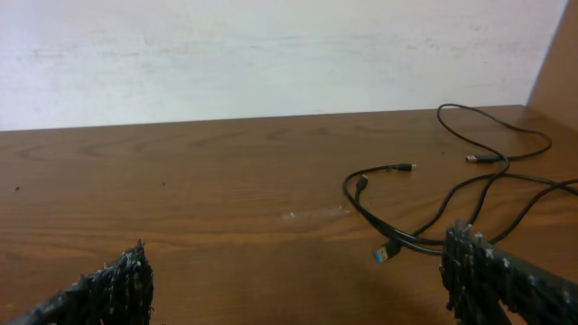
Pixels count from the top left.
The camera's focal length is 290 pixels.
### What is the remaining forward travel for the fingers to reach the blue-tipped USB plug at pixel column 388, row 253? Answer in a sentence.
Projected onto the approach axis, the distance from the fingertips to the blue-tipped USB plug at pixel column 388, row 253 comes to 16.2 centimeters.

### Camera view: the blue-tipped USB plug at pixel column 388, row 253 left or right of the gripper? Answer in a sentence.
Relative to my fingers, the blue-tipped USB plug at pixel column 388, row 253 is on my right.

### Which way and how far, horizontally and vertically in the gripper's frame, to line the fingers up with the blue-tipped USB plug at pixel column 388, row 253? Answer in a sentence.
In the gripper frame, pointing the fingers straight at the blue-tipped USB plug at pixel column 388, row 253 calls for a shift of 10.4 centimeters right and 13.9 centimeters down.

